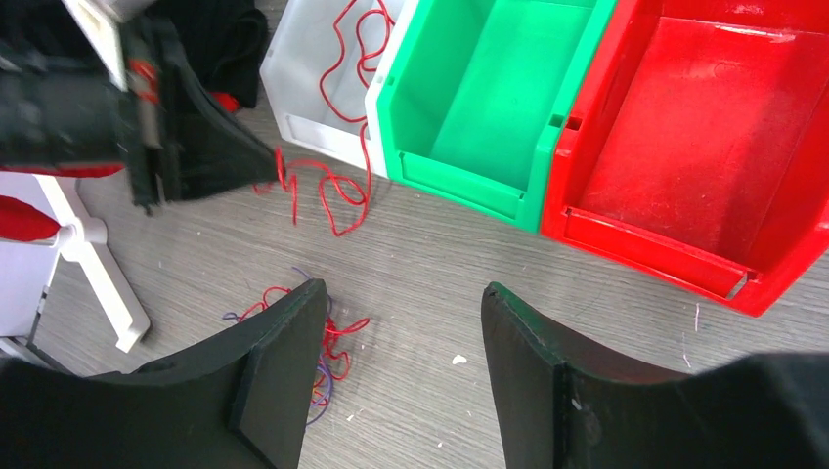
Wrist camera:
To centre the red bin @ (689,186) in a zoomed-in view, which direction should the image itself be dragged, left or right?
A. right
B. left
B
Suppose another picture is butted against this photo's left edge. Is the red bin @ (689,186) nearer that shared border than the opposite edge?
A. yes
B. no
B
